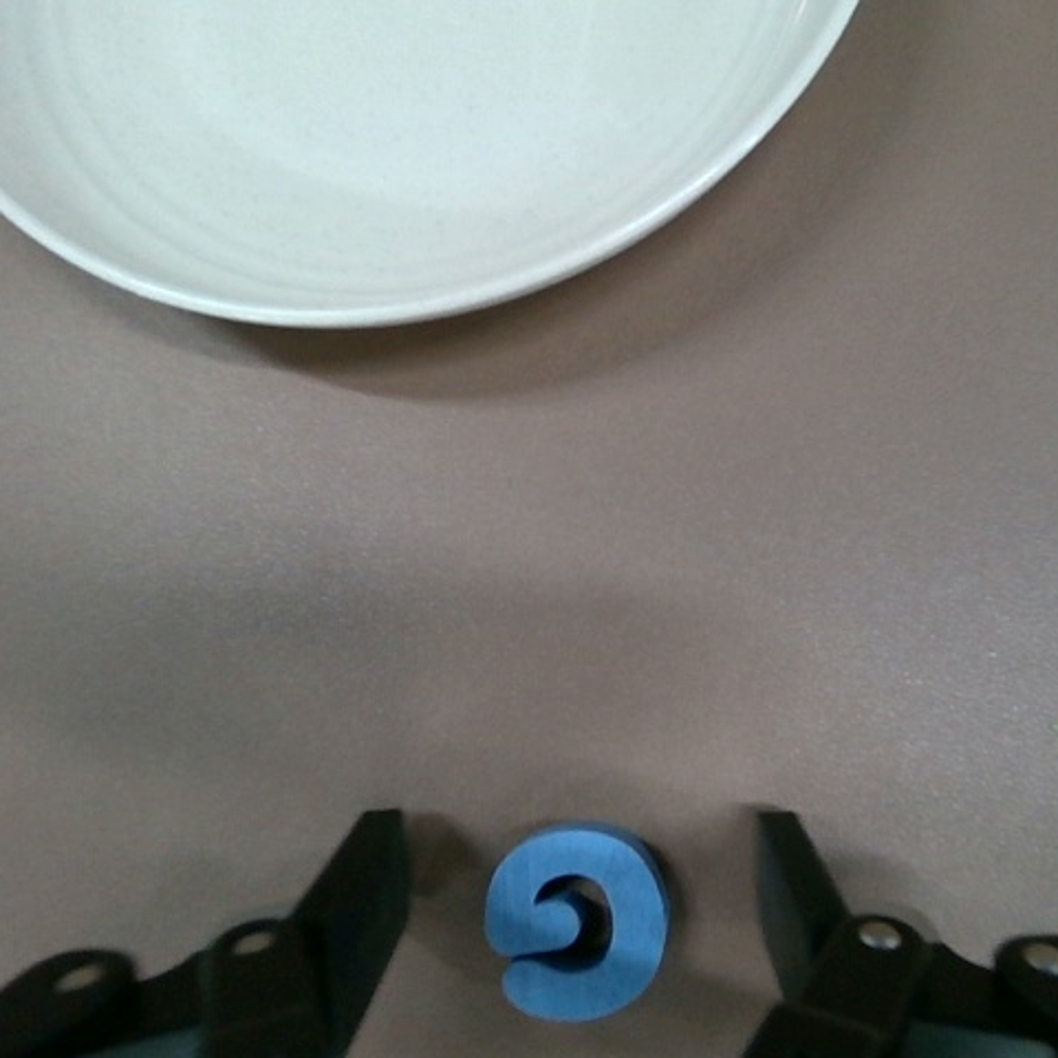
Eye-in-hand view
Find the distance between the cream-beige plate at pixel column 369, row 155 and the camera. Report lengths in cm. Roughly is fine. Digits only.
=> 18
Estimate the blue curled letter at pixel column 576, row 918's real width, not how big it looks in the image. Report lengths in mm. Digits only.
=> 32
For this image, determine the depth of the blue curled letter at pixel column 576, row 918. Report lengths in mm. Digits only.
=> 148
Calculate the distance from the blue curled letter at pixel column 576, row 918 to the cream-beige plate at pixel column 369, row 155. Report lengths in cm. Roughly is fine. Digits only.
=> 16
